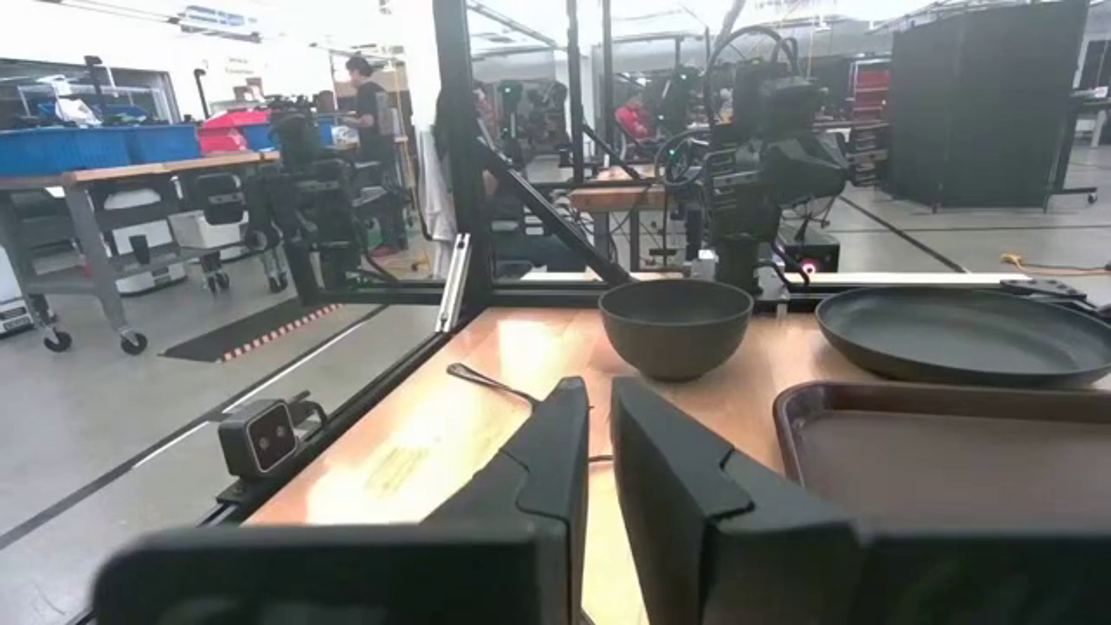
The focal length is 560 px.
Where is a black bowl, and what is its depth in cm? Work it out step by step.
Location: (696, 328)
Opposite edges: (606, 330), (745, 330)
Size in the image = 745 - 606 = 139 px
Real size ≈ 12.7 cm
Distance from the camera = focal length * real size / size in the image = 560 * 12.7 / 139 = 51.2 cm
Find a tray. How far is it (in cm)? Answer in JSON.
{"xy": [940, 457], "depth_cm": 40.3}
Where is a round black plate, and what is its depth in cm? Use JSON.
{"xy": [920, 332], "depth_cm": 61.3}
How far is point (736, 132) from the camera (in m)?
0.639
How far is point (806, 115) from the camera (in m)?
0.568
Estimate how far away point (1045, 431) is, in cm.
42.2
